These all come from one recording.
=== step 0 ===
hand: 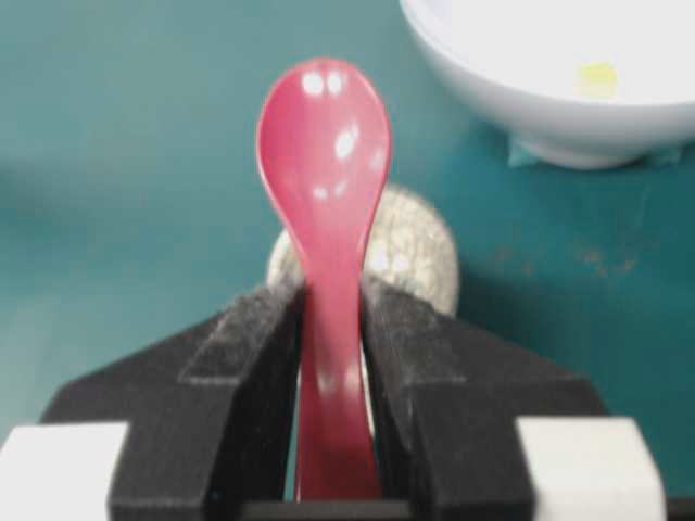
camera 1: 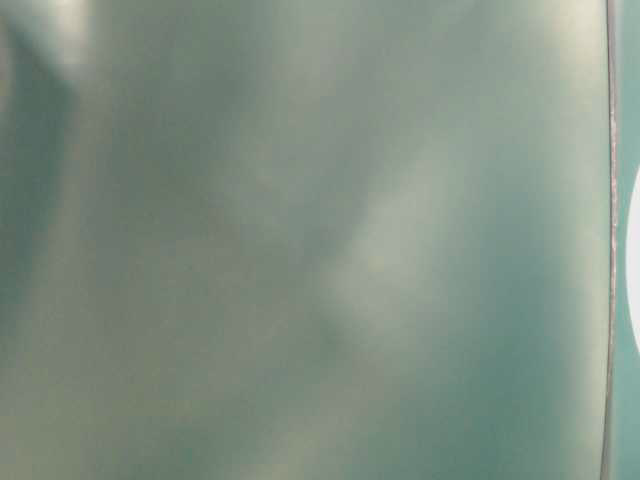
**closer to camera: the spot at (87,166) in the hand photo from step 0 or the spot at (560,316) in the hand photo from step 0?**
the spot at (560,316) in the hand photo from step 0

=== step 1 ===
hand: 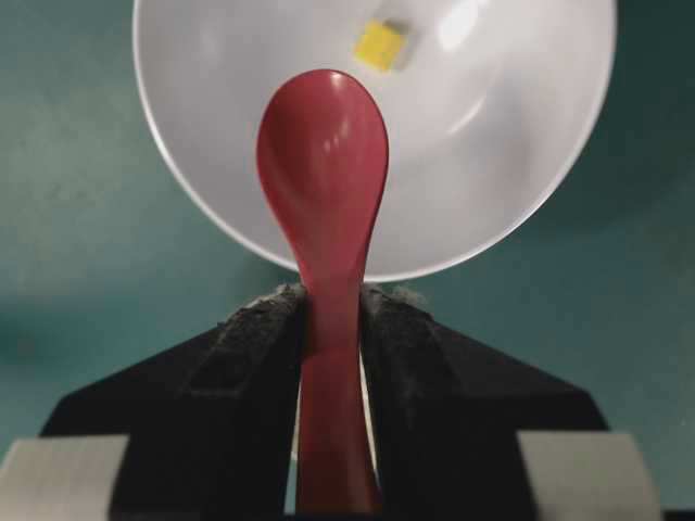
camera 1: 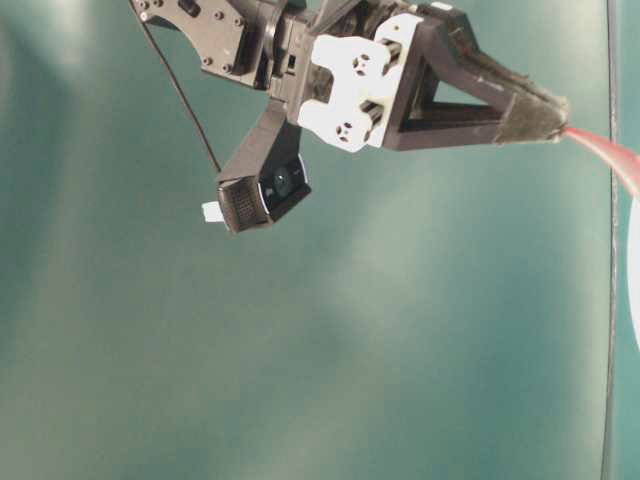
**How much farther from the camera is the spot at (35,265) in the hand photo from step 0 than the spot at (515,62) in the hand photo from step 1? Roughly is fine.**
47 mm

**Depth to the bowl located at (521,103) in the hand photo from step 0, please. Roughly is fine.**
about 222 mm

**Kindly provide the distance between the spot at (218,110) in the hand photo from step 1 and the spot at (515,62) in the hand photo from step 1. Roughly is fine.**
about 101 mm

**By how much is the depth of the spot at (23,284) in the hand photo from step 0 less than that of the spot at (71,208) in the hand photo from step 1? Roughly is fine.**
48 mm

